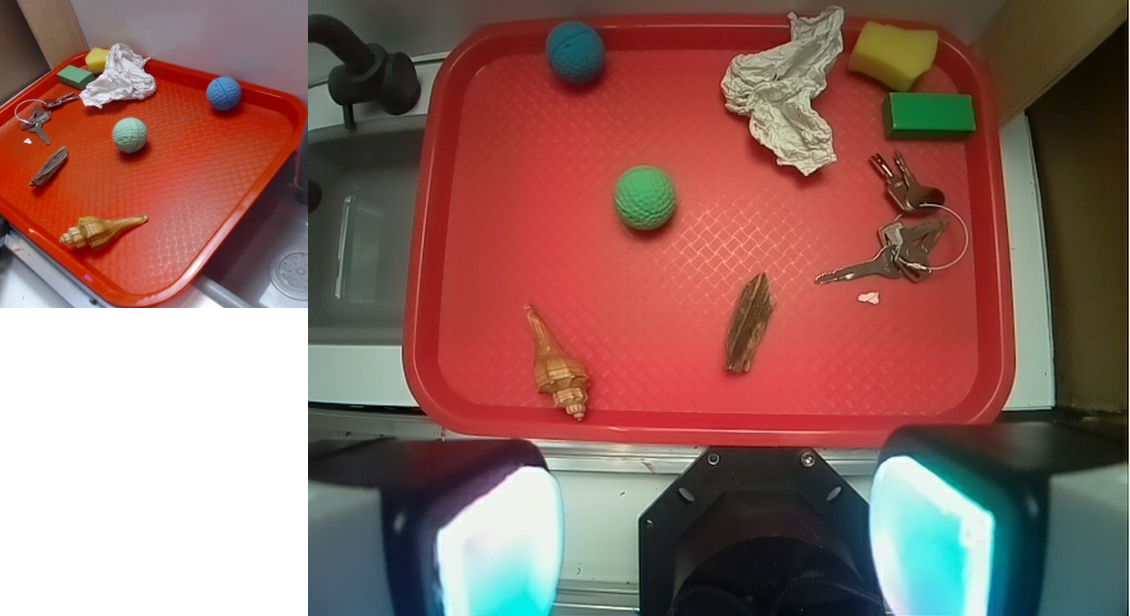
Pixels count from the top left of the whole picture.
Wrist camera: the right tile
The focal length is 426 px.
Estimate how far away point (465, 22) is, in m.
0.309
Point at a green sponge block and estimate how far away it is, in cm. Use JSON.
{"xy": [931, 115], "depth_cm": 30.3}
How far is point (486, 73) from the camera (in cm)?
32.0
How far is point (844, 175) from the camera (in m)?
0.312
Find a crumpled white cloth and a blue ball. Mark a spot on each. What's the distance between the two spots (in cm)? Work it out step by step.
Crumpled white cloth: at (785, 91), depth ≈ 29.4 cm
Blue ball: at (574, 53), depth ≈ 29.4 cm
Gap in the image plane ≈ 15.3 cm
Depth gap = 29.4 - 29.4 = 0.0 cm
Straight-line distance = √(gap in the image plane² + depth gap²) = √(15.3² + 0.0²) = 15.3 cm
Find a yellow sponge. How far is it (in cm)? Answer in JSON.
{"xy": [891, 53], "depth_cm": 29.8}
